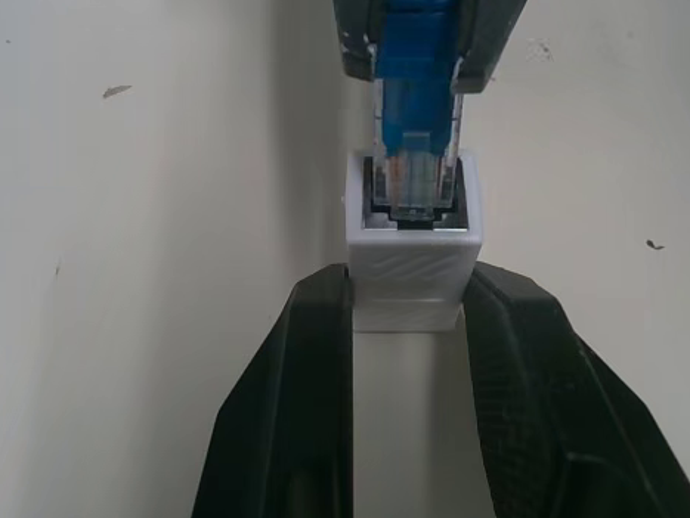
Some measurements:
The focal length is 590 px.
How much farther the spot at pixel <126, 78> is than the white coupler located at <411, 251> from the camera: 5.1 cm.
In the real scene, the spot at pixel <9, 31> and the white coupler located at <411, 251> are separated by 12.2 cm, point to point.
Of the spot at pixel <532, 514> and the spot at pixel <333, 115>, the one with the larger depth is the spot at pixel <333, 115>.
The spot at pixel <120, 223> sits 12.2 cm from the camera.
